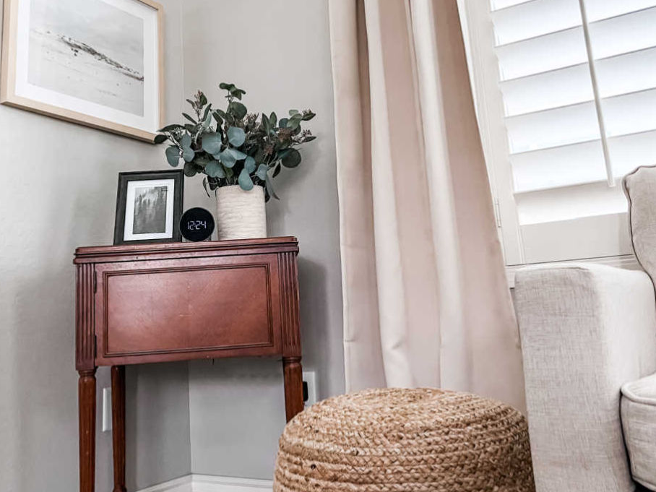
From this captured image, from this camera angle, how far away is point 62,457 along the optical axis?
1593 mm

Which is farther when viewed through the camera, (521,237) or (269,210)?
(269,210)

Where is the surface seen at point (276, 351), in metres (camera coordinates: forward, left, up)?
(1.47, 0.12, -0.25)

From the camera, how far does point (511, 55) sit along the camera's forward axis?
1729 millimetres

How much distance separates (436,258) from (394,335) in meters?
0.22

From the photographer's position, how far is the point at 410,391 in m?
1.22

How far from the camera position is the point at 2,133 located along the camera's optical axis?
1.55 meters

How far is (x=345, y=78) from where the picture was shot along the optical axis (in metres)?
1.73

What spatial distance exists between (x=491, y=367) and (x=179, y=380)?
3.22 feet

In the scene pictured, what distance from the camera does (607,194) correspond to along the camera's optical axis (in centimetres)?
159

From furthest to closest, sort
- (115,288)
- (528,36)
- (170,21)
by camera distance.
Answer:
(170,21), (528,36), (115,288)

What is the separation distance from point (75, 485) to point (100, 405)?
21 centimetres

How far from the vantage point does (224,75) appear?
210 cm

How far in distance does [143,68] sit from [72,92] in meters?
0.31

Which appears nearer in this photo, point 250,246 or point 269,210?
point 250,246

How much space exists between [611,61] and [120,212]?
131 centimetres

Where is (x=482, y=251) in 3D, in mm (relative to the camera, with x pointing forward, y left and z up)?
(1561, -376, -14)

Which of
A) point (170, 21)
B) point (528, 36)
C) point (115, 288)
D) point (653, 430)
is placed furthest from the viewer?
point (170, 21)

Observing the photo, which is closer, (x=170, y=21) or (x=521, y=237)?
(x=521, y=237)

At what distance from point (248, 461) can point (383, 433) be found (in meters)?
0.98

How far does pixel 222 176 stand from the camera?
5.42 ft

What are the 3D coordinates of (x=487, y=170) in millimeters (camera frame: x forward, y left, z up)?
(1612, -400, 191)

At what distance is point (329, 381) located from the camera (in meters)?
1.82
